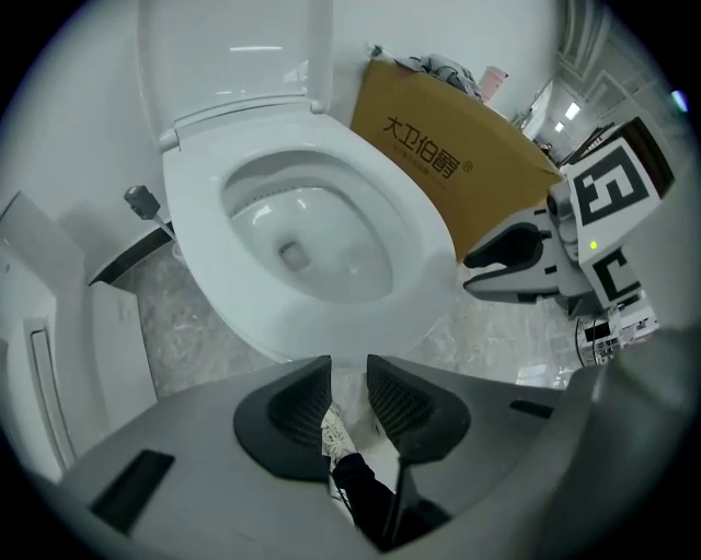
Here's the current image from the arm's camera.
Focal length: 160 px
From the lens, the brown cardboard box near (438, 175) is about forty-eight centimetres away.
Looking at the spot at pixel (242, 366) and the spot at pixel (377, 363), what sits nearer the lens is the spot at pixel (377, 363).
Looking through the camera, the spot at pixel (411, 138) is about forty-seven centimetres away.
